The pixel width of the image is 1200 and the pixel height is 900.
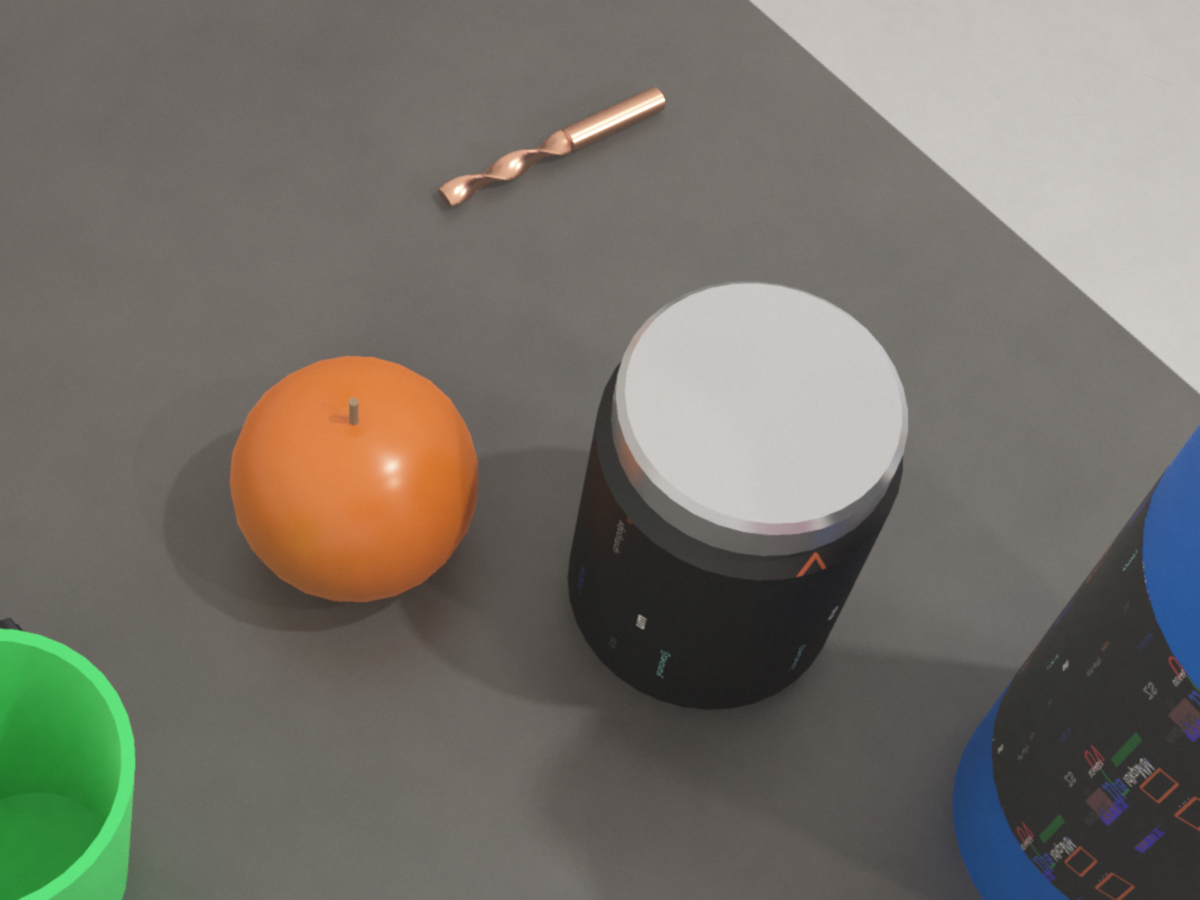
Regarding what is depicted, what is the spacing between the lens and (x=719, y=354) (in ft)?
1.547

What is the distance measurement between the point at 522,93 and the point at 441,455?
0.184 metres

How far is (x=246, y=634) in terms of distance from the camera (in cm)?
54.1

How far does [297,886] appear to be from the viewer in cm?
50.6

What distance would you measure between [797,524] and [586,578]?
3.46 inches

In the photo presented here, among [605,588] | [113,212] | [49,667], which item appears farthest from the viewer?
[113,212]

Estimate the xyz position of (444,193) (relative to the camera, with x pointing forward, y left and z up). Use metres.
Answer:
(0.620, 0.051, 0.083)

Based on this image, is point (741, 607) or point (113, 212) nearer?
point (741, 607)

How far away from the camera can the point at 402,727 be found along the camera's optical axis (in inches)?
20.92

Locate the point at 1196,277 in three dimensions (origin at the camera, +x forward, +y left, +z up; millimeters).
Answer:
(1441, -450, 130)

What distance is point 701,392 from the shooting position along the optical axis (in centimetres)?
46.6

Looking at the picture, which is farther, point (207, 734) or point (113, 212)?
point (113, 212)

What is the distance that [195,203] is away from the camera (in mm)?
612

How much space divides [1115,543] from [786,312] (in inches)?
3.98

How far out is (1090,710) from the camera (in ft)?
1.422

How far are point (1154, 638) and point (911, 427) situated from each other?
0.674ft

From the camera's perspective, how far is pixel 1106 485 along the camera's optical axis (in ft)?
1.948

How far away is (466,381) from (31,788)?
0.177 meters

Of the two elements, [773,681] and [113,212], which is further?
[113,212]

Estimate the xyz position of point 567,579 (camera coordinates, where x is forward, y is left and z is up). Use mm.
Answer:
(559, 10, -38)

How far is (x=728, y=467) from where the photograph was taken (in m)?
0.456

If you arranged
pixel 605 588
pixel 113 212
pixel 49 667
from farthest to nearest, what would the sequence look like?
pixel 113 212 > pixel 605 588 > pixel 49 667

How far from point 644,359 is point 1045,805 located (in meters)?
0.147
